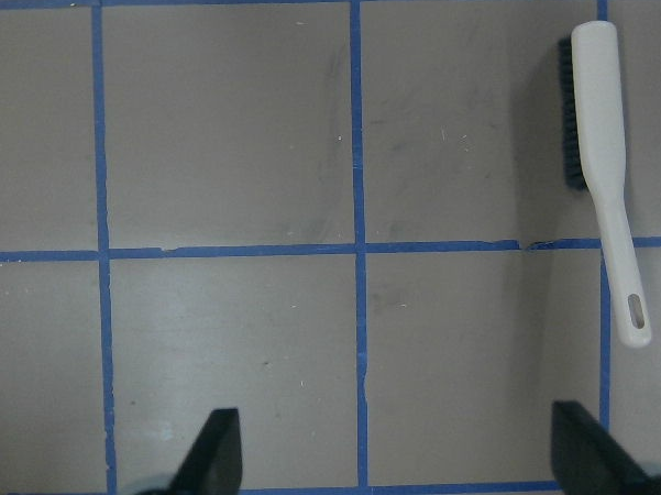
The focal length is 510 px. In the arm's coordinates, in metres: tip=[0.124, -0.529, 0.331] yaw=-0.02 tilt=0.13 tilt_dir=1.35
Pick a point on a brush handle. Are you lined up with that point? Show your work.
Brush handle: pixel (631, 318)
Spot straight below the gripper: (361, 302)
Error right in the picture ≈ 0.216 m
Error up in the picture ≈ -0.011 m
Picture right, in the arm's axes = (cos(yaw), sin(yaw)) = (cos(-0.02), sin(-0.02)) = (1.000, -0.020)
Picture up, in the arm's axes = (-sin(yaw), cos(yaw)) = (0.020, 1.000)
Move = error right × picture right + error up × picture up = 0.216 × (1.000, -0.020) + (-0.011) × (0.020, 1.000) = (0.216, -0.015) m
New position = tip + move = (0.124, -0.529) + (0.216, -0.015) = (0.340, -0.544) m
Distance to move = √(0.216² + (-0.015)²) = 0.217 m
Lined up (within 0.02 m)? 0.217 ≥ 0.02, so no
